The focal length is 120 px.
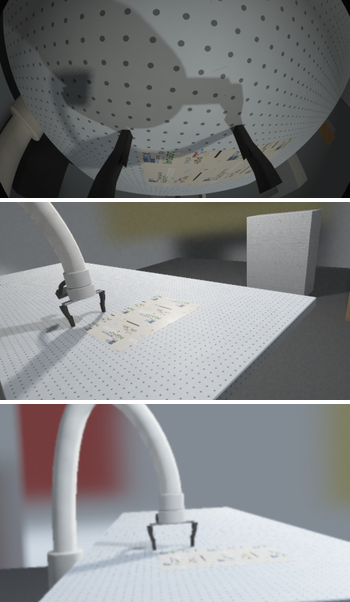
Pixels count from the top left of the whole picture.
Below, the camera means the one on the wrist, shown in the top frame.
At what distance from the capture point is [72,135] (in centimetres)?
11.5

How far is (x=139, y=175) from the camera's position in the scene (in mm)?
193

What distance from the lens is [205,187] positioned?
29.4 centimetres

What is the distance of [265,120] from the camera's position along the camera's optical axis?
0.346ft

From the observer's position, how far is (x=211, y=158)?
0.147 m

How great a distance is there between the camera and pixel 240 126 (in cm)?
10.3

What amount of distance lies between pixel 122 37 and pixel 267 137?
0.197 m

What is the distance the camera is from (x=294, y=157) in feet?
4.163

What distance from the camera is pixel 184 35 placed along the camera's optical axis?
0.188ft

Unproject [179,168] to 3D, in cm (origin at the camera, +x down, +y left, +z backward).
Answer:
(10.7, -0.7, -16.5)

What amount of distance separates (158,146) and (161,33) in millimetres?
107

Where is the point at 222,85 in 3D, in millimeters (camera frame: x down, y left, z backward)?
(-9, -32, -77)

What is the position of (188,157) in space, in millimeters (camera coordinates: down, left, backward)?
(73, -17, -139)

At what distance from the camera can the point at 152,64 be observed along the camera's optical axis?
0.220 feet
